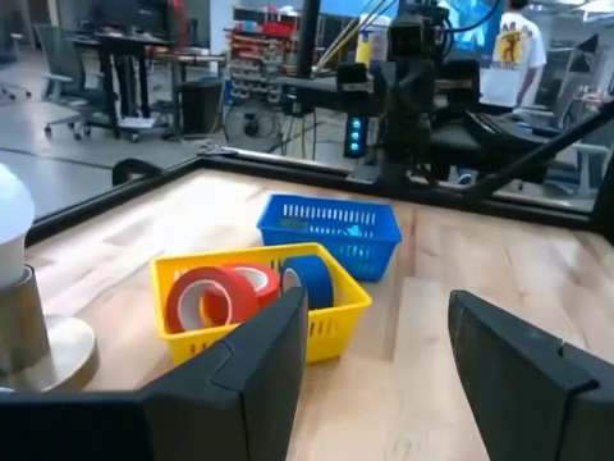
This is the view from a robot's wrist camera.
Prompt: How far is the red roll at pixel (265, 281) from where the fingertips are?
A) 0.414 metres
B) 0.239 metres
Response: B)

Prompt: Say whether the arm needs to shift left or right to align with the blue tape roll at pixel (305, 270).
A) left
B) right
Response: A)

Prompt: How far forward of the tool tip is the blue tape roll at pixel (305, 270), along the tool axis?
A) 0.218 metres
B) 0.312 metres
Response: A)

